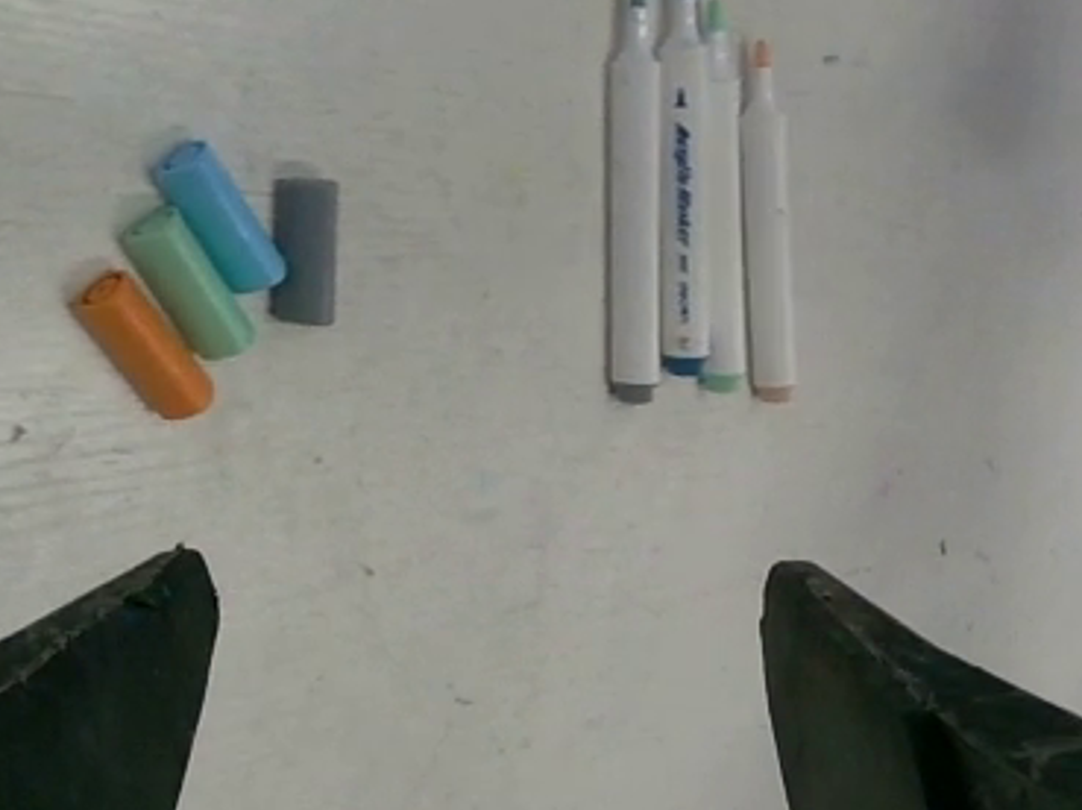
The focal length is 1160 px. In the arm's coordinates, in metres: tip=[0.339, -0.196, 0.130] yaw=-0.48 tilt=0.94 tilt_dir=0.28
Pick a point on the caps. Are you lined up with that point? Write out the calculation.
Caps: pixel (145, 347)
Going straight down, the gripper lands at: (94, 419)
Offset right in the picture ≈ 0.007 m
Offset up in the picture ≈ 0.015 m
Picture right, in the arm's axes = (cos(yaw), sin(yaw)) = (cos(-0.48), sin(-0.48)) = (0.887, -0.462)
Picture up, in the arm's axes = (-sin(yaw), cos(yaw)) = (0.462, 0.887)
Move = offset right × picture right + offset up × picture up = 0.007 × (0.887, -0.462) + 0.015 × (0.462, 0.887) = (0.013, 0.010) m
Target = tip + move = (0.339, -0.196) + (0.013, 0.010) = (0.352, -0.186) m
Length of the move = √(0.013² + 0.010²) = 0.016 m
Lined up (within 0.02 m)? 0.016 < 0.02, so yes
